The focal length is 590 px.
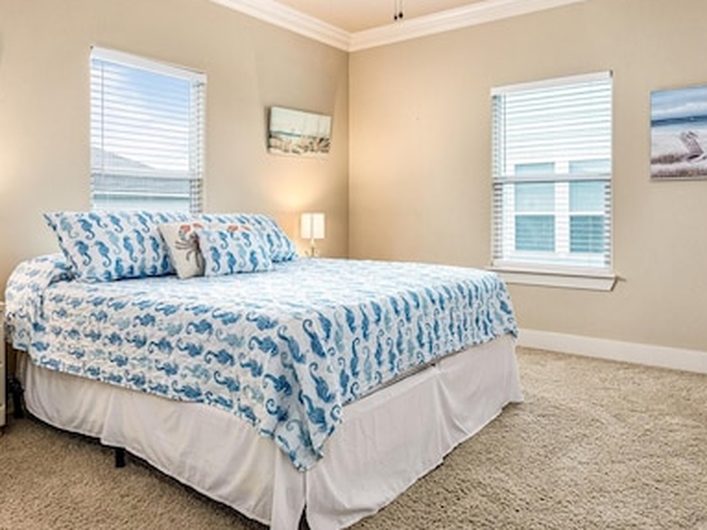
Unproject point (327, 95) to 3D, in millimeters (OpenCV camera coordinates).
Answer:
(-250, -1596, 5411)

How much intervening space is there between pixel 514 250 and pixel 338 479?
3.23 meters

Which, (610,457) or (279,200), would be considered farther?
(279,200)

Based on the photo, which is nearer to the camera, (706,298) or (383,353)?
(383,353)

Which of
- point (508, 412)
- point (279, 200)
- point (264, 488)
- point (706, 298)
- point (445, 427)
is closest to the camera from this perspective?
point (264, 488)

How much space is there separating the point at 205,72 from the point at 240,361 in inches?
113

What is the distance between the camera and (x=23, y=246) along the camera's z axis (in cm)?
325

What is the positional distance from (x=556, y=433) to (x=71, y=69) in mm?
3384

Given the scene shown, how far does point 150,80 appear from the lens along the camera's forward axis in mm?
3892

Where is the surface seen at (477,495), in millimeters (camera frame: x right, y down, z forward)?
(469, 881, 2389)

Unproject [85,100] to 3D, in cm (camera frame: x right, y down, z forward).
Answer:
(-167, -102, 350)

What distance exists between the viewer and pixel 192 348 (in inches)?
87.0

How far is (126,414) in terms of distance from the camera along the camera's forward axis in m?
2.51

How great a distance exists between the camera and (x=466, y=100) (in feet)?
16.3

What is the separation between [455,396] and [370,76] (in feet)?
11.8

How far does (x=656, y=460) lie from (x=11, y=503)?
2.65m

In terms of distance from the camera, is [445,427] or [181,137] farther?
[181,137]

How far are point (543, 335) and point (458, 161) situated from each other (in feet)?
5.16

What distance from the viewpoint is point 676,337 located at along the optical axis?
4.24m

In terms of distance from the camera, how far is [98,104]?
11.8ft

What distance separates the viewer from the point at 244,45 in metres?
4.53

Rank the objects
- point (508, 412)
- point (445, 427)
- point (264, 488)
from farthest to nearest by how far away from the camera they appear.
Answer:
1. point (508, 412)
2. point (445, 427)
3. point (264, 488)

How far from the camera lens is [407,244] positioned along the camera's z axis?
17.8ft
